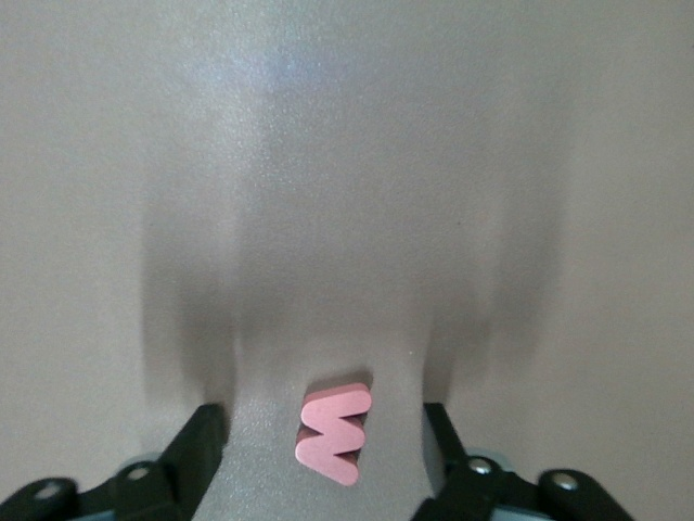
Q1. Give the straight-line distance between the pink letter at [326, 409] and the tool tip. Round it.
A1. Roughly 2 centimeters.

